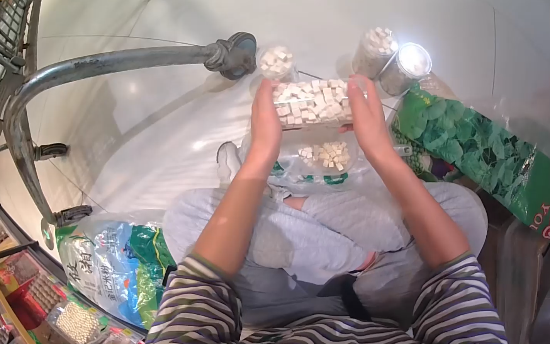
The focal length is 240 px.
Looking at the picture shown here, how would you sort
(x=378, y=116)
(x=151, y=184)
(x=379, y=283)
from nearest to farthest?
(x=378, y=116)
(x=379, y=283)
(x=151, y=184)

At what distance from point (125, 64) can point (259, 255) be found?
0.398 m

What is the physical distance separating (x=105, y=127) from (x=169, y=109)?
0.289 meters

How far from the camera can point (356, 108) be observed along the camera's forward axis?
1.021 ft

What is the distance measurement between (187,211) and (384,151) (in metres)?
0.329

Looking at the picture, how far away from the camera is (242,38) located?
0.461 metres

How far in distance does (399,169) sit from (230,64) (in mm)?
396

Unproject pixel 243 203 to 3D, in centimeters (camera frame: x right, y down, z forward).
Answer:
(-4.7, 4.7, 35.0)

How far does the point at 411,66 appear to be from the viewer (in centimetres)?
38.3

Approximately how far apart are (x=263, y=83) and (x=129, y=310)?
71.1 centimetres

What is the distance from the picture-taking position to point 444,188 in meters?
0.341

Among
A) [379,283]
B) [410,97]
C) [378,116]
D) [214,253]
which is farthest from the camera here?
[410,97]

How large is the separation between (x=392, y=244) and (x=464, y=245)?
0.459 ft

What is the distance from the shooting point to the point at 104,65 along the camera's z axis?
0.872ft

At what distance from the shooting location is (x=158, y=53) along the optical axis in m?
0.333

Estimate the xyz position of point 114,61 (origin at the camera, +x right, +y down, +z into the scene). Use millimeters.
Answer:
(-251, -171, 277)

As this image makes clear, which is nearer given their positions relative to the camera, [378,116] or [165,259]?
[378,116]

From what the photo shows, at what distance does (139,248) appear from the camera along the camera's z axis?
549mm

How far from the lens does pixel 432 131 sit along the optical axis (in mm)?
375

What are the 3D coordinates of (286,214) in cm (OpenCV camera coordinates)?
(2.2, 7.9, 44.0)

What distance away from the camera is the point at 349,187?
510 millimetres

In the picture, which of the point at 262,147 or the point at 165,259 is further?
the point at 165,259

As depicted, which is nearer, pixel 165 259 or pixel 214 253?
pixel 214 253
